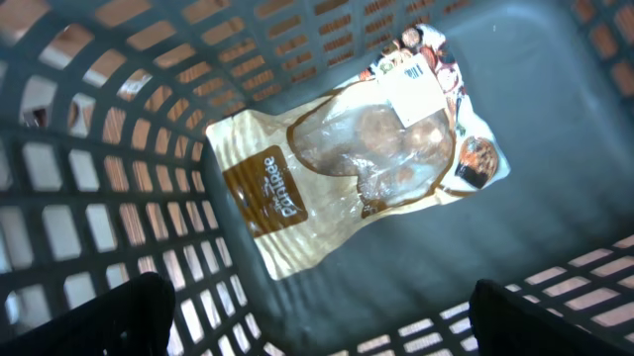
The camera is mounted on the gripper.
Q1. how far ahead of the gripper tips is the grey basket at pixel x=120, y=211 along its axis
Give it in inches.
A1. I'd say 3.7 inches.

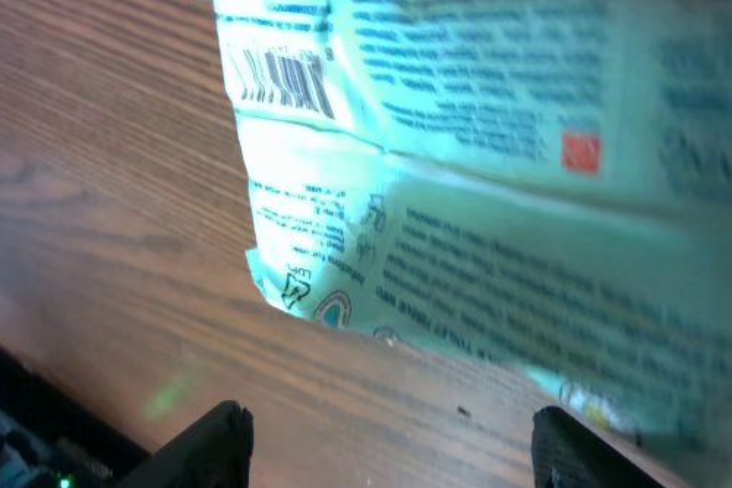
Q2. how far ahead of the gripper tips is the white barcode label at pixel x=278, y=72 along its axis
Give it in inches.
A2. I'd say 0.7 inches.

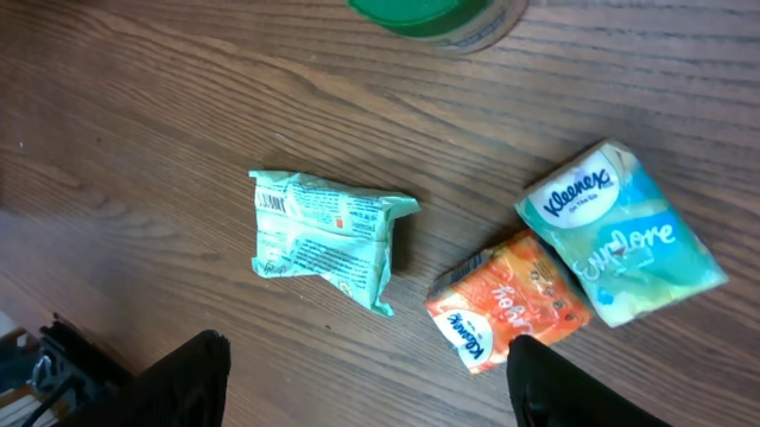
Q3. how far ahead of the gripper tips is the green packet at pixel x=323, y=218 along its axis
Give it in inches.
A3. I'd say 5.6 inches.

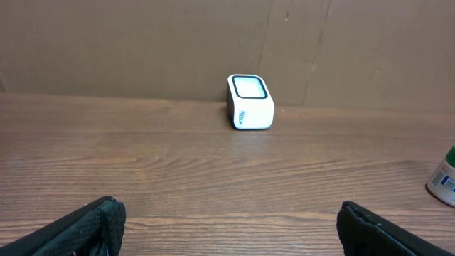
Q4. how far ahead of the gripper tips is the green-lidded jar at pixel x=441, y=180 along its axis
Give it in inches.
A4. I'd say 8.6 inches.

